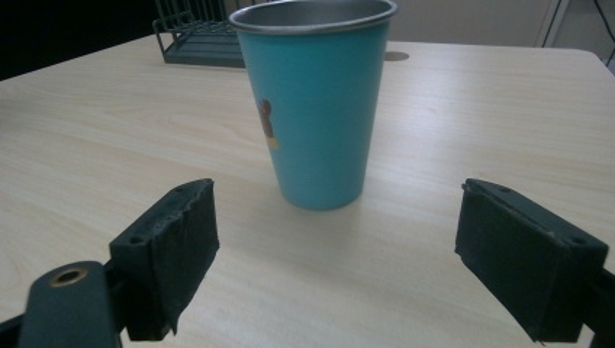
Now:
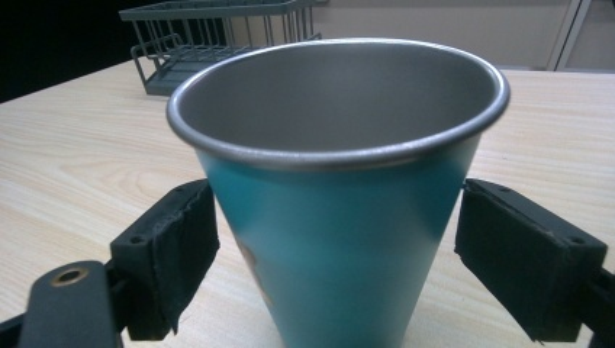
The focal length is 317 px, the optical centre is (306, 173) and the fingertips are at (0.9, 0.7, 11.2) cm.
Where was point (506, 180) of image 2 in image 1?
[453, 116]
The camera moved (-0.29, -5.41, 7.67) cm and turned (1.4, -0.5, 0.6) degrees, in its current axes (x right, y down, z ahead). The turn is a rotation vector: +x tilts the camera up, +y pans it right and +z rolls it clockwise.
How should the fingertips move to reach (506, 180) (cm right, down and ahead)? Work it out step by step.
Match in image 1: (453, 116)
Lens distortion: small
Corrected for the turn = (453, 116) rotated by (-1.4, 0.5, -0.6) degrees = (455, 122)
Disparity in y = 122 - 180 = -58 px
Pixels from centre = 122 - 173 = -51 px
Depth = (focal length * move down - pixels from centre * move ahead) / disparity = (317 * (-5.41) - (-51) * 7.67) / (-58) = (-1714.97 - (-391.17)) / (-58) = -1323.8 / (-58) = 22.8 cm
Right of the camera = (x - centre x) * depth / focal length = (506 - 306) * 22.8 / 317 = 14.4 cm
Down from the camera = (y - centre y) * depth / focal length = (180 - 173) * 22.8 / 317 = 0.5 cm
From the fingertips = (right, down, depth) - fingertips = (14.4, 0.5, 22.8) - (0.9, 0.7, 11.2) = (13.5, -0.2, 11.6) cm
If I closed now, would that point be between the fingertips? no
